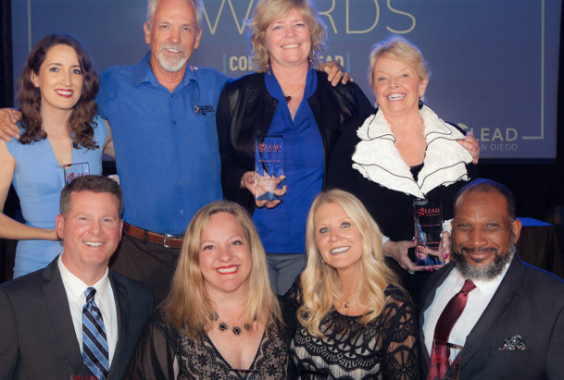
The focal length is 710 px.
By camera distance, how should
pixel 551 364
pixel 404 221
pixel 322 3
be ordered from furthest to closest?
pixel 322 3
pixel 404 221
pixel 551 364

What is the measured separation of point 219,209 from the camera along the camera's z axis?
218 centimetres

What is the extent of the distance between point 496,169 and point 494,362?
6606 millimetres

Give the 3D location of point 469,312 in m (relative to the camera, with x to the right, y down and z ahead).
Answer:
(0.54, 0.35, 2.02)

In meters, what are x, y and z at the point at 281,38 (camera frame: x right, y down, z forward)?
(0.00, -0.62, 2.90)

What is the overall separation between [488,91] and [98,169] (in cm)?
548

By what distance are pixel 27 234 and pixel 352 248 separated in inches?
48.8

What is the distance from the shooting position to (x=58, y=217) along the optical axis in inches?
85.0

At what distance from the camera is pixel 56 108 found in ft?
9.22

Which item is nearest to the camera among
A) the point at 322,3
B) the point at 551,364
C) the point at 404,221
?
the point at 551,364

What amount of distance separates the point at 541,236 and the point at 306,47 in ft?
11.8

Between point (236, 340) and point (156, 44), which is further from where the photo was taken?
point (156, 44)

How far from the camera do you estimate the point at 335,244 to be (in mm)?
2173

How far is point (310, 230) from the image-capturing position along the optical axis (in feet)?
7.47

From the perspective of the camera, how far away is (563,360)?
187cm

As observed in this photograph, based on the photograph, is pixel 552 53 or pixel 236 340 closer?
pixel 236 340

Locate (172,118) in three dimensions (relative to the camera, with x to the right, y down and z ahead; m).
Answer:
(-0.47, -0.30, 3.04)

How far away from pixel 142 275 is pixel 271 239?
556 millimetres

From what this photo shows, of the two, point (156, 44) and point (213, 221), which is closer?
point (213, 221)

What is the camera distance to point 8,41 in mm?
8004

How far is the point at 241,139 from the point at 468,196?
46.1 inches

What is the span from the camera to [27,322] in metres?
1.96

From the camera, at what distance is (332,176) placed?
2897 millimetres
